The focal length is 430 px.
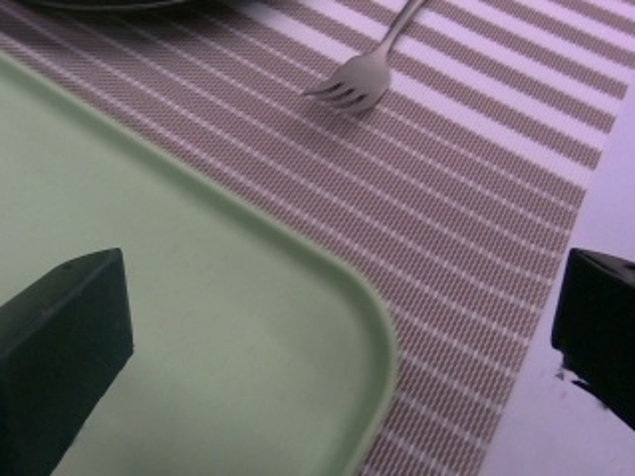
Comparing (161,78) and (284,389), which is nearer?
(284,389)

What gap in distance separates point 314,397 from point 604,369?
83 mm

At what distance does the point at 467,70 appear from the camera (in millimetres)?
202

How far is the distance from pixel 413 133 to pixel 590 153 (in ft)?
0.253

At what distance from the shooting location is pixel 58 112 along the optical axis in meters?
0.170

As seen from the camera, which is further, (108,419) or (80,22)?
(80,22)

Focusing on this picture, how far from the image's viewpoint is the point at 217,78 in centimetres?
18.9

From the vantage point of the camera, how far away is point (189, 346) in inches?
5.56

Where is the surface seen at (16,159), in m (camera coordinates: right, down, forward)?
(-0.117, -0.031, 0.162)

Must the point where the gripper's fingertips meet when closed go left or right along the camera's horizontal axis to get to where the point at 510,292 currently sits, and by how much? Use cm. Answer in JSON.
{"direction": "right", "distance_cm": 6.7}

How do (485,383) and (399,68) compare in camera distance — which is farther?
(399,68)

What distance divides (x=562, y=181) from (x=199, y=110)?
15.5 cm

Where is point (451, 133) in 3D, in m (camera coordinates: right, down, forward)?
(0.057, -0.045, 0.187)

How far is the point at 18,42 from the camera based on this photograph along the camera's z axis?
18.8 centimetres

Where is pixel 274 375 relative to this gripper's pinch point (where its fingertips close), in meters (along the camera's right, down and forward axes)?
(-0.018, 0.038, 0.027)

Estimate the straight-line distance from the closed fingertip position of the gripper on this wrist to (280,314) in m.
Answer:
0.043

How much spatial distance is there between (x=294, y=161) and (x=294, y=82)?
4.1 centimetres

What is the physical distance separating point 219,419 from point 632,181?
18.9cm

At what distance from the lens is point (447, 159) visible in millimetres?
182

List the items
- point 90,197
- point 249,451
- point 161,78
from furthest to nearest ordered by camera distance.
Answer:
1. point 161,78
2. point 90,197
3. point 249,451

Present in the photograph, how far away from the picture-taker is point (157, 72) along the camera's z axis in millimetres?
187

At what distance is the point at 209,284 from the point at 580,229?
5.73 inches

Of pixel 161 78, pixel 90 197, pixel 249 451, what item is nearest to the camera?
pixel 249 451

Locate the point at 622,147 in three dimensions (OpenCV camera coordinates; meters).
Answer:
(0.133, -0.039, 0.192)

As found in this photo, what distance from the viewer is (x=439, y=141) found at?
185mm

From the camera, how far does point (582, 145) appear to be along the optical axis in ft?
0.626

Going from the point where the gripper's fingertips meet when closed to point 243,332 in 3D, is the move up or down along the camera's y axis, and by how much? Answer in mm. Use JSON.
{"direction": "down", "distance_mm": 25}
